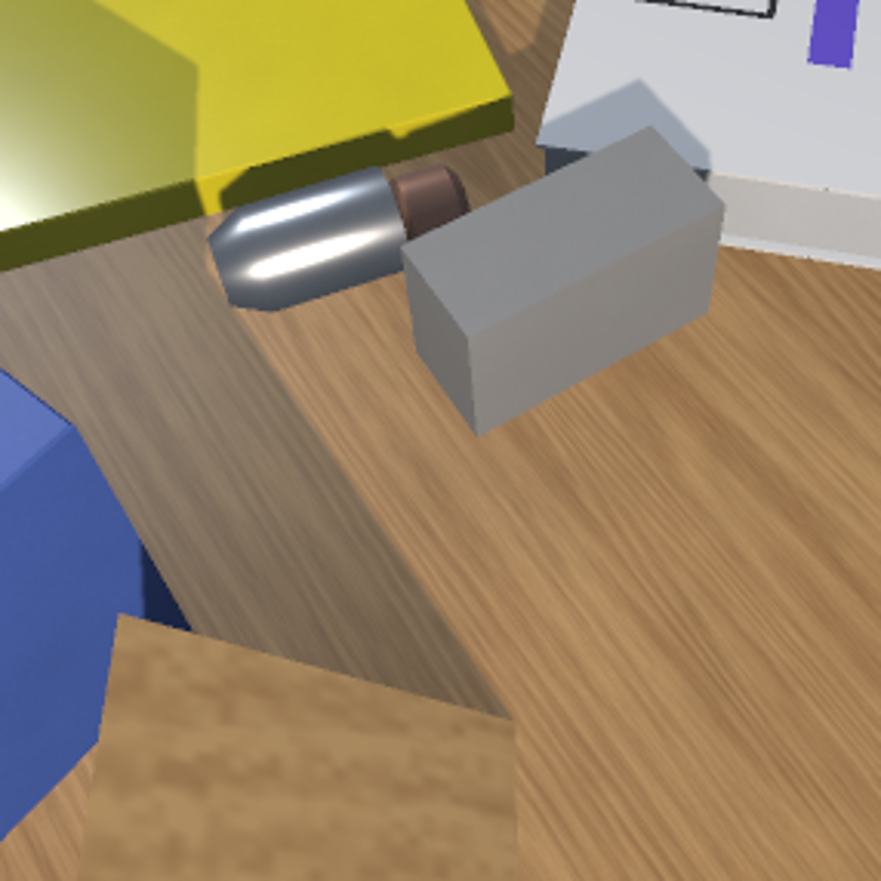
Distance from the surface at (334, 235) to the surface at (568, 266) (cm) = 5
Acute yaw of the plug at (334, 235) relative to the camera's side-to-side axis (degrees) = 20
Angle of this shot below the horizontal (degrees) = 59
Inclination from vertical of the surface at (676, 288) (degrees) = 0
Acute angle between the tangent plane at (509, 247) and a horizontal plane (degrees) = 0
